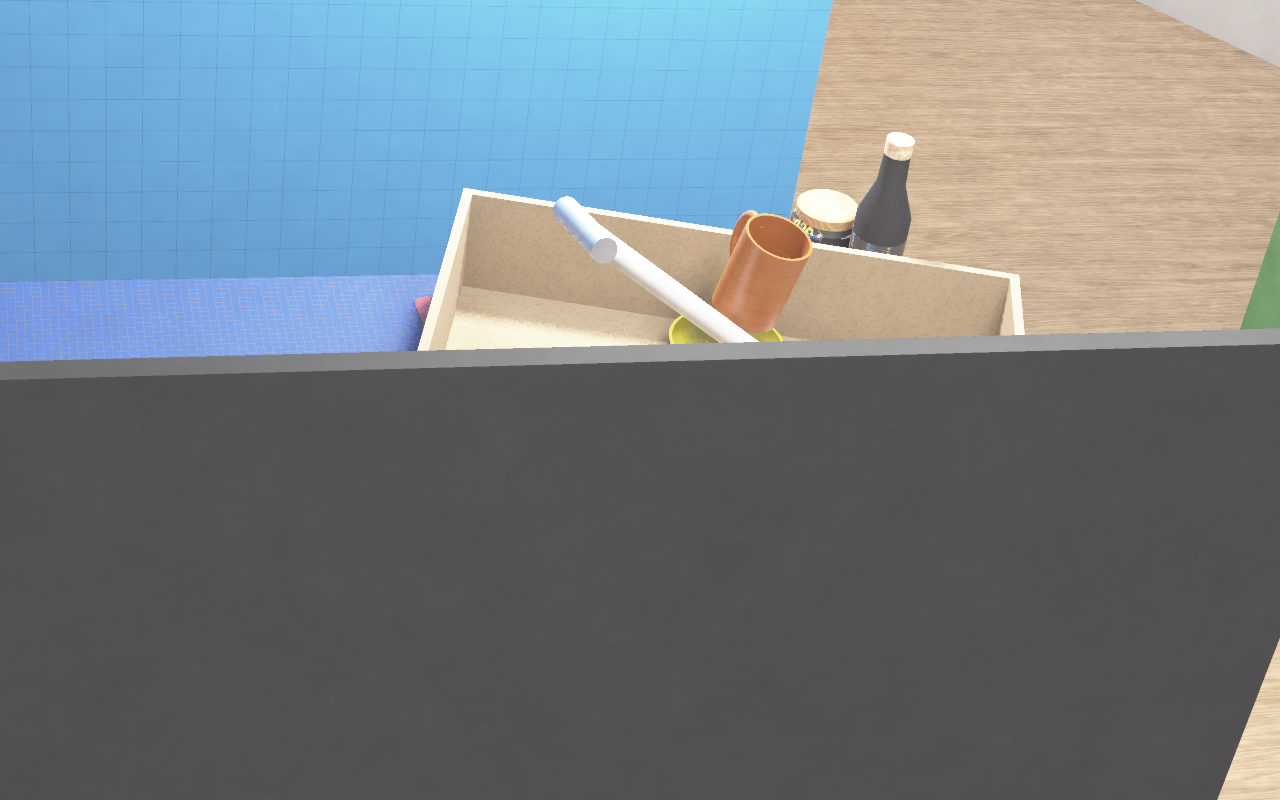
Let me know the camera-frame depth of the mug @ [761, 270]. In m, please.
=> around 2.37 meters
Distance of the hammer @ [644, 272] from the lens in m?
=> around 2.32 meters
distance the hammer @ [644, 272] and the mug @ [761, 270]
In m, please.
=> around 0.13 meters
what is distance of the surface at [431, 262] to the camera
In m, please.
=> around 2.99 meters
